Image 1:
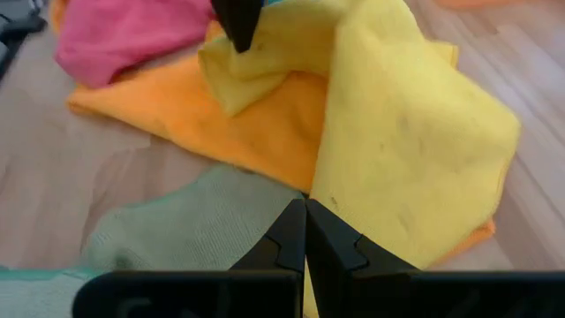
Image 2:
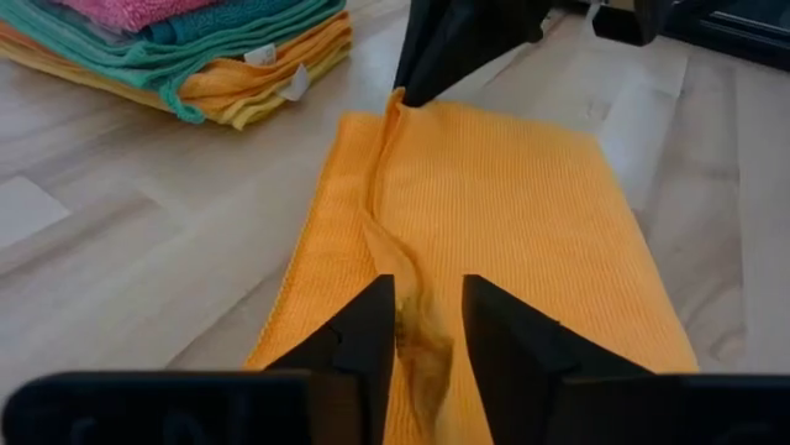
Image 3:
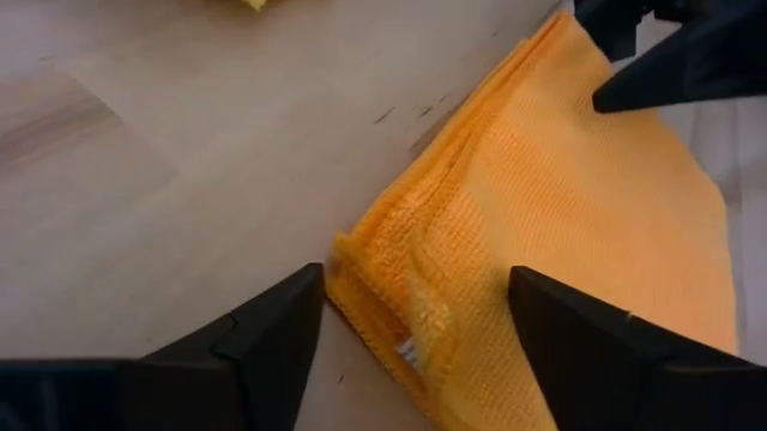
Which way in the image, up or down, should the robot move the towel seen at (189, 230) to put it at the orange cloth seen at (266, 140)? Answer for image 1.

Up

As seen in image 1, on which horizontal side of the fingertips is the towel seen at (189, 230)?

Left

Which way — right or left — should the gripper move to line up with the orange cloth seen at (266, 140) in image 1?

Left

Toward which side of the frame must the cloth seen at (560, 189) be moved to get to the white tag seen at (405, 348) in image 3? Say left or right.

Left

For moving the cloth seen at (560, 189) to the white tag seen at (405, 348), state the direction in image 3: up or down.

Down

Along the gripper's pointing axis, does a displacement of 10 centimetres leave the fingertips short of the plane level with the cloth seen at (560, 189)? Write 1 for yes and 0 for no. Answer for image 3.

0

